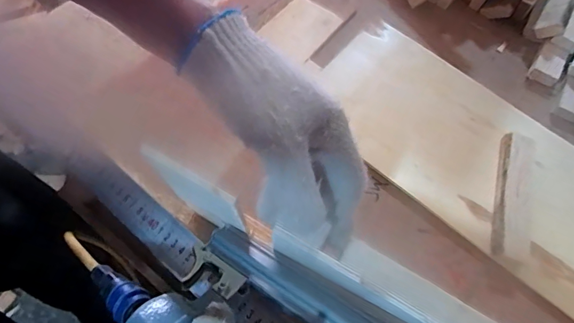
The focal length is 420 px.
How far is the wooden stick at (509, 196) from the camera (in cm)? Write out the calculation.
Edges: (519, 133), (509, 258)
True size ≈ 14.8 cm
Size in the image = √((519 − 509)² + (258 − 133)²) = 125 px
Depth = focal length × true size / size in the image = 420 × 14.8 / 125 = 49.7 cm
